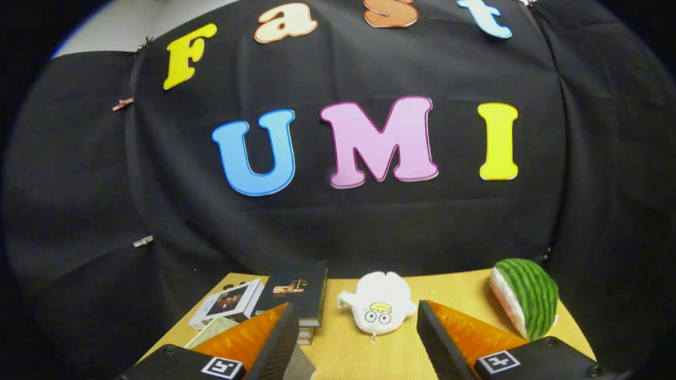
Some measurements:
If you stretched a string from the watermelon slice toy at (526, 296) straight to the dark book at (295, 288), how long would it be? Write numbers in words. fifty-five centimetres
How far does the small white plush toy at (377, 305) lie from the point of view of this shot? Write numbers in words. forty-nine centimetres
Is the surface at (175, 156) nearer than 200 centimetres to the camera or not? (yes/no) yes
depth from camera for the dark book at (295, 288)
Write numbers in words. fifty-eight centimetres
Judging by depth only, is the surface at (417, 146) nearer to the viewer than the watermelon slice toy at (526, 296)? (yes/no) no
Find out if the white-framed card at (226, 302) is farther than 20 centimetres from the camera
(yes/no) yes
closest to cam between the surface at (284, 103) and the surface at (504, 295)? the surface at (504, 295)
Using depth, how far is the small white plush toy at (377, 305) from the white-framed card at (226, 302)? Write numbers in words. forty-two centimetres
